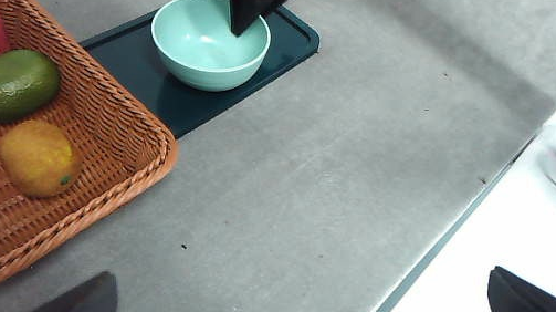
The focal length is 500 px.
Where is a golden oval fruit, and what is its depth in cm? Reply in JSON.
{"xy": [40, 157], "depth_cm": 39.9}
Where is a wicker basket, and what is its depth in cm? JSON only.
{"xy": [107, 118], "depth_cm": 45.4}
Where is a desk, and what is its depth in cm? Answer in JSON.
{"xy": [307, 184], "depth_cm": 50.1}
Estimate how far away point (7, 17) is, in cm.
50.3
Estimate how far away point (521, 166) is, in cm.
56.6
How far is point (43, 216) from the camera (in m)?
0.422
